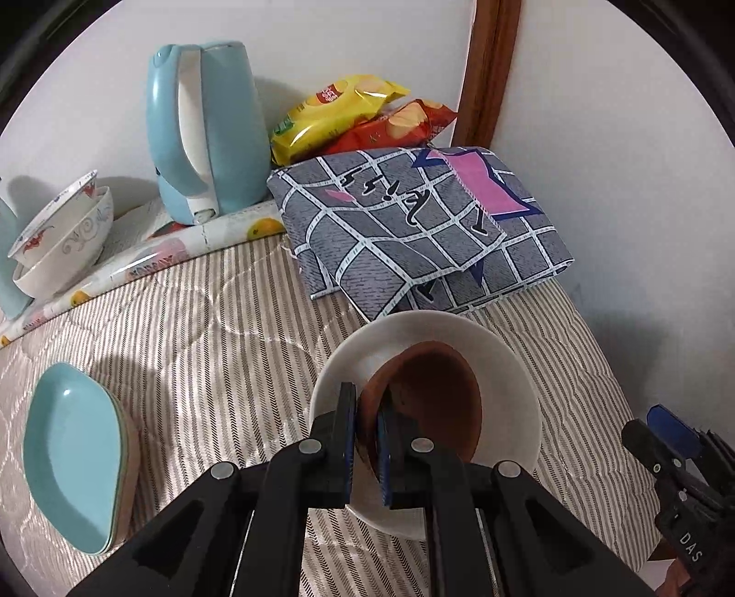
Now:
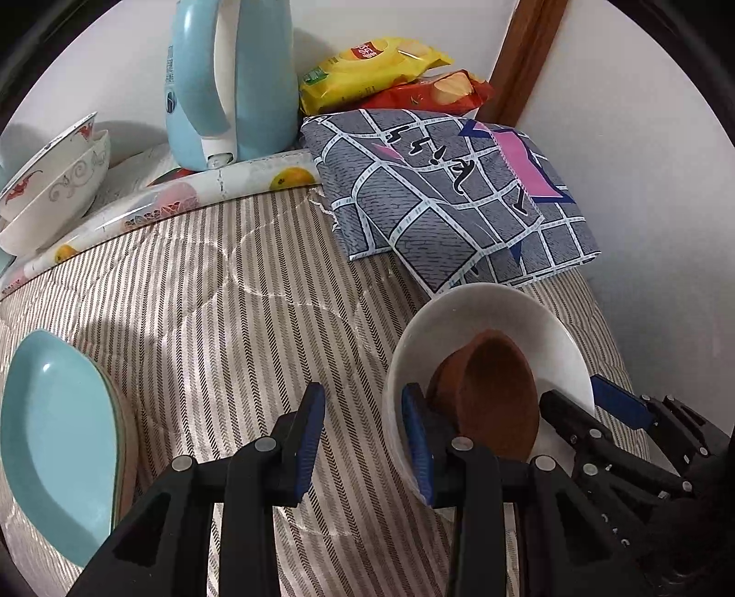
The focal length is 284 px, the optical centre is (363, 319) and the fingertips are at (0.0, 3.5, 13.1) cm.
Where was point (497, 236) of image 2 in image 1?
[450, 261]
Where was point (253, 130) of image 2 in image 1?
[231, 186]
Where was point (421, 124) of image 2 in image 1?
[373, 163]
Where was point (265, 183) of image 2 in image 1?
[242, 234]
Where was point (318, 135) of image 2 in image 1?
[279, 189]
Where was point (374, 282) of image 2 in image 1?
[334, 316]
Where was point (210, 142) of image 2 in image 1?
[193, 201]
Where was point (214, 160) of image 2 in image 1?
[198, 216]
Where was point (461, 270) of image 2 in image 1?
[393, 301]
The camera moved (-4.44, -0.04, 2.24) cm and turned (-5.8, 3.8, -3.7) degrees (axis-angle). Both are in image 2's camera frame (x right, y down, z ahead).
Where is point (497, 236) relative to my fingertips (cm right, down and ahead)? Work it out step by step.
In image 1: (450, 261)
Lens distortion: too large to triangulate
Depth by eye: about 19.8 cm
Right of the camera: about 10.5 cm
Down from the camera: about -6.5 cm
Offset = (right, down, depth) - fingertips = (10.5, -6.5, 19.8) - (0.0, 3.5, 13.1) = (10.5, -10.0, 6.7) cm
Between the fingers? no
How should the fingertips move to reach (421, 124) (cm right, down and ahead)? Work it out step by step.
In image 1: (373, 163)
Lens distortion: too large to triangulate
Depth by eye: about 19.5 cm
Right of the camera: about 4.9 cm
Down from the camera: about -16.6 cm
Offset = (right, down, depth) - fingertips = (4.9, -16.6, 19.5) - (0.0, 3.5, 13.1) = (4.9, -20.1, 6.4) cm
Between the fingers? no
